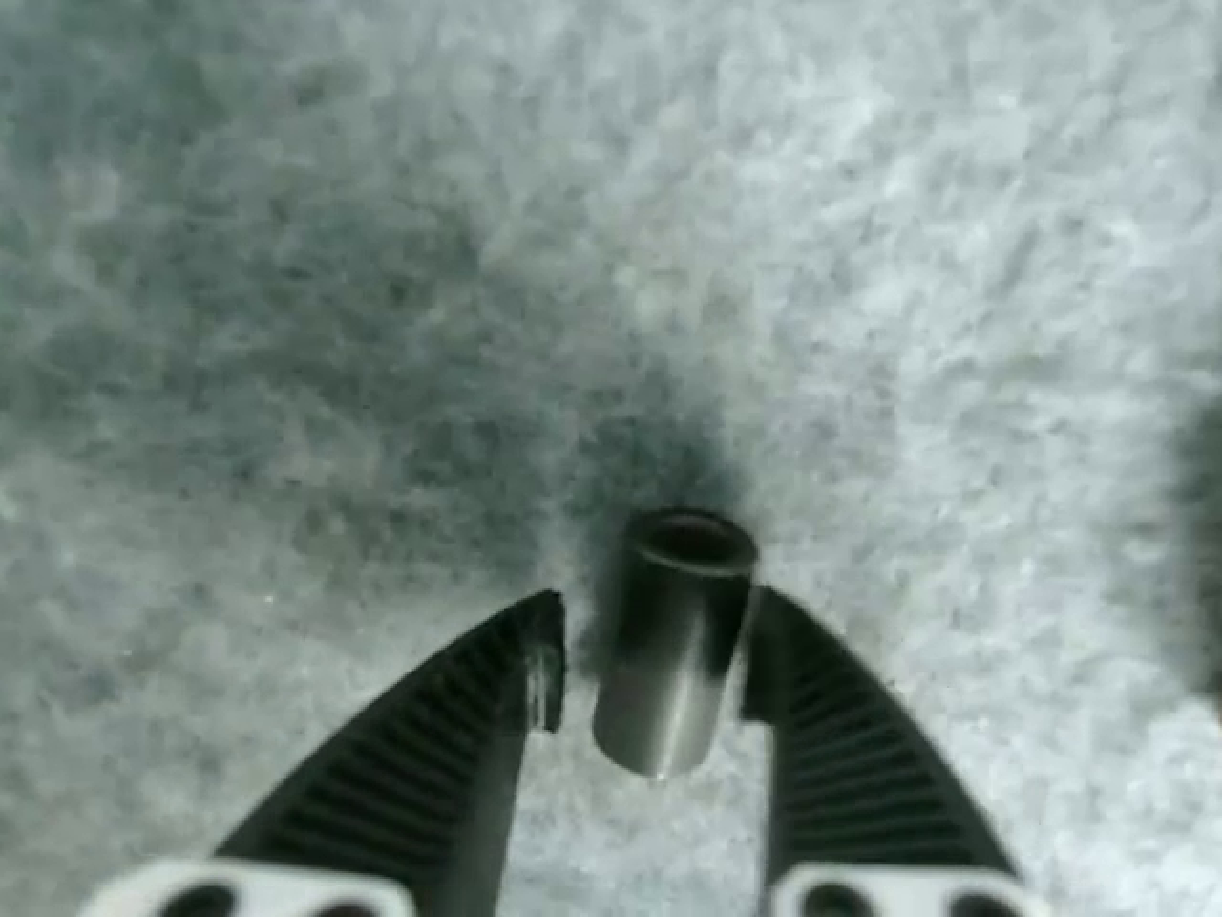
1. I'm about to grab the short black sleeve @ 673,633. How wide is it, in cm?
1.6
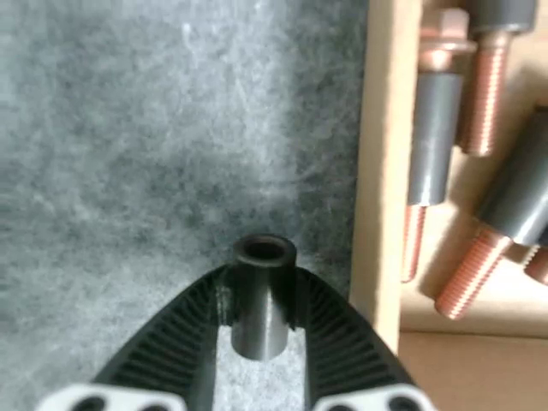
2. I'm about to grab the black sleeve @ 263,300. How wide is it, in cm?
1.9
